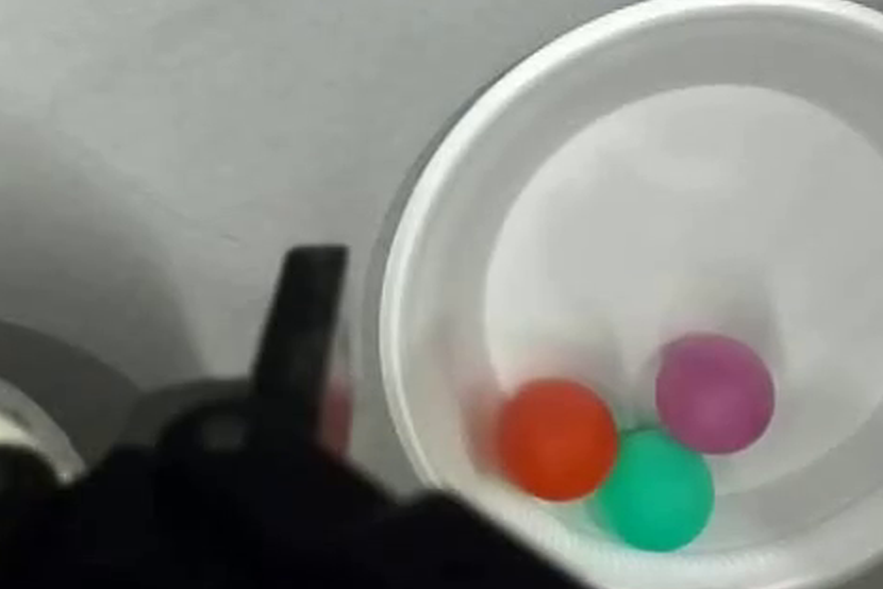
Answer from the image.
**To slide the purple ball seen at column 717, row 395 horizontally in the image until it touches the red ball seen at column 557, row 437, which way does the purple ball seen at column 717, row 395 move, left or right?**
left

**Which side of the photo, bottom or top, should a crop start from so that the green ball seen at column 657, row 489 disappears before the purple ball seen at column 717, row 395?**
bottom

